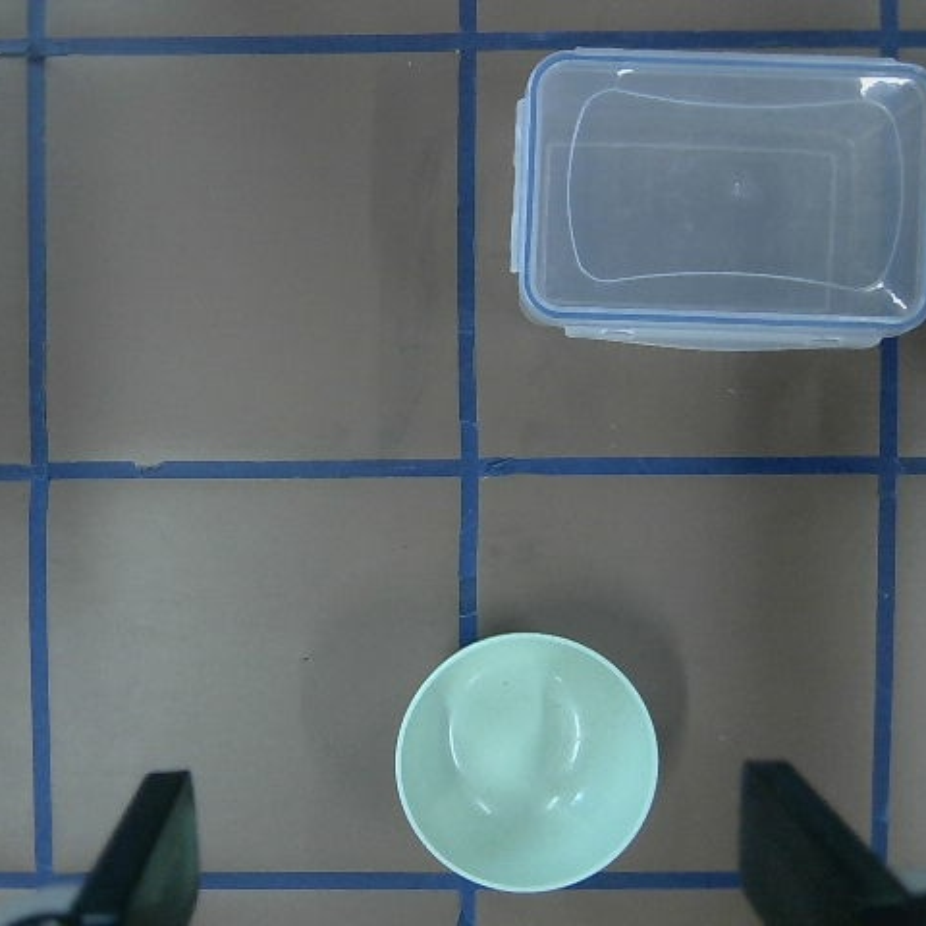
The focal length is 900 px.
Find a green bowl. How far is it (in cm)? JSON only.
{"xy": [527, 743], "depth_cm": 50.4}
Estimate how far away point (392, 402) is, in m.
0.505
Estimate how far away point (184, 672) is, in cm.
51.1
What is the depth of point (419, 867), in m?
0.515
